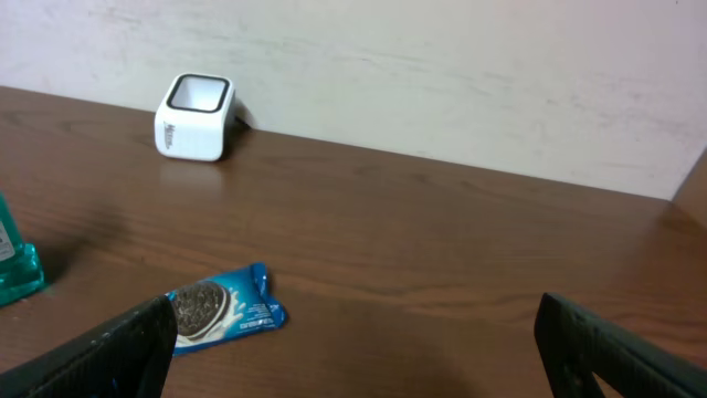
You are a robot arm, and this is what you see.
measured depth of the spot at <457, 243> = 0.415m
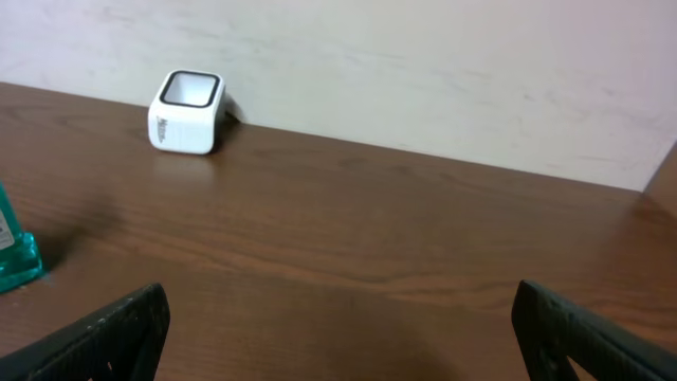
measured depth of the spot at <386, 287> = 0.327m
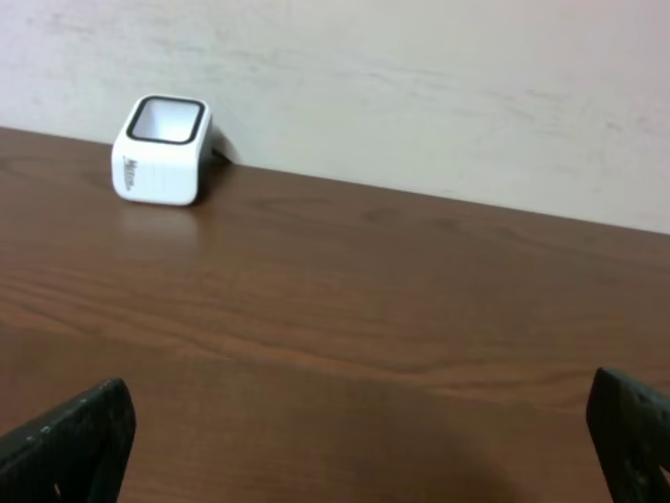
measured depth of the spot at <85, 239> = 0.426m
